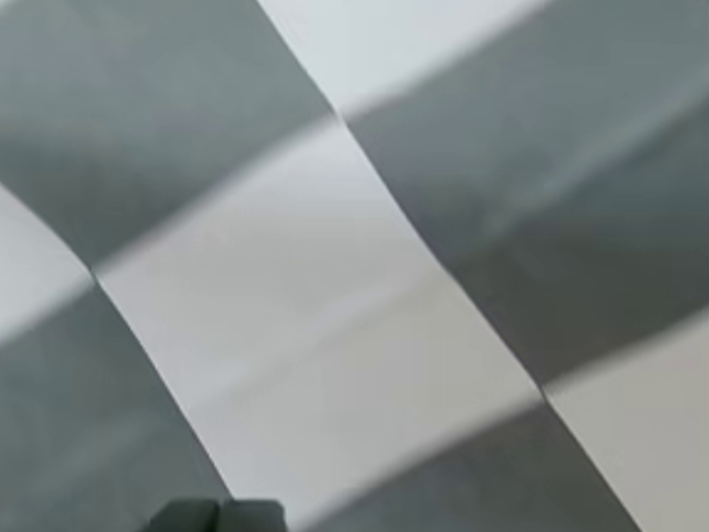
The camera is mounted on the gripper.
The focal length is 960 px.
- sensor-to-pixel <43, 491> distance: 46.1cm
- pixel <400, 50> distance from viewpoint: 42.4cm
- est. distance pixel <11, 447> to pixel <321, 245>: 18.4cm
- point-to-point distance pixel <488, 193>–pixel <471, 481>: 13.2cm
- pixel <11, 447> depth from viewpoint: 46.2cm
